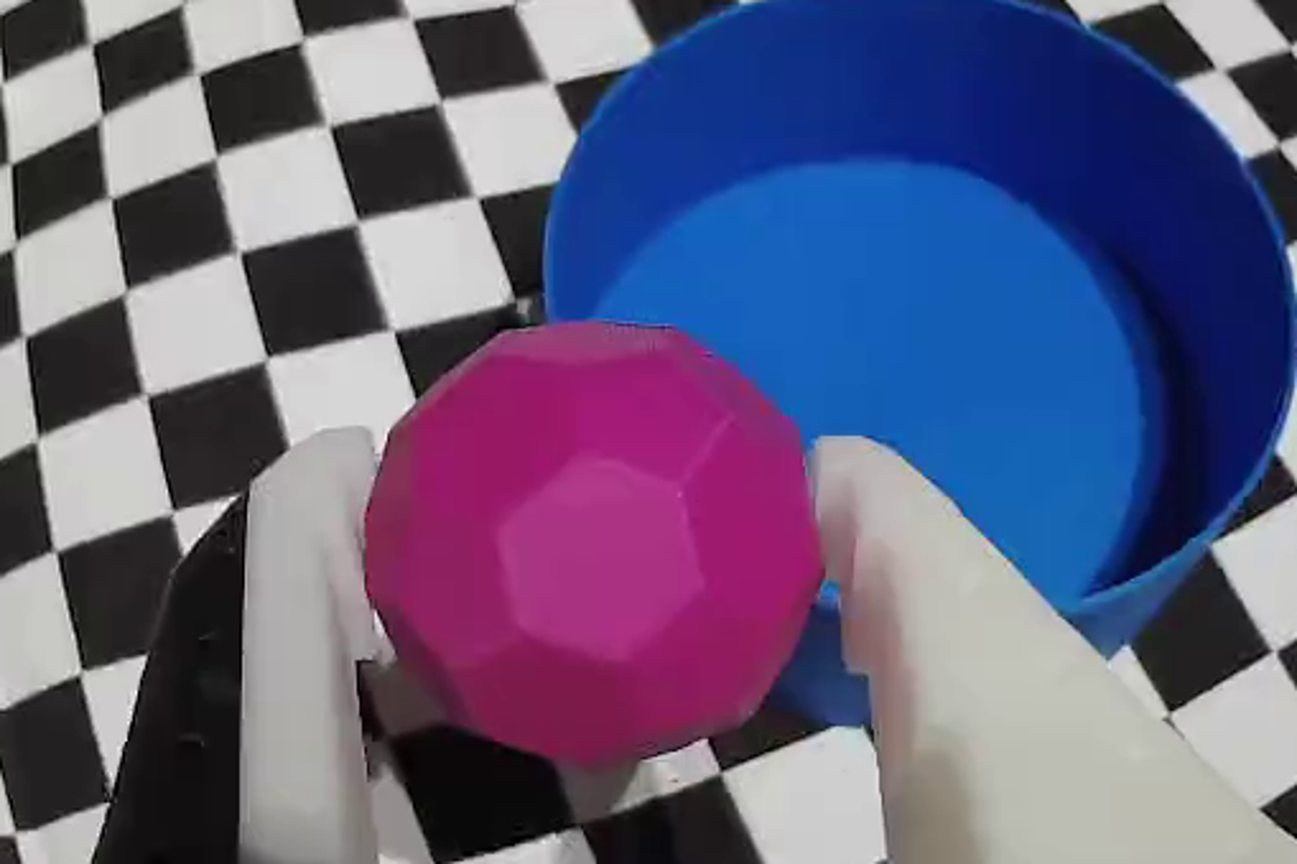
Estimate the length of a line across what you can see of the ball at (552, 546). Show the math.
Physical size ≈ 3.6 cm
Opposite edges: (367, 568), (810, 516)
Apparent size = sqrt((810 - 367)^2 + (568 - 516)^2) = 446 px
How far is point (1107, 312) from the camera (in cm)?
21.5
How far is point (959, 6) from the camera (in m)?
0.203
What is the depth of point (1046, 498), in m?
0.196
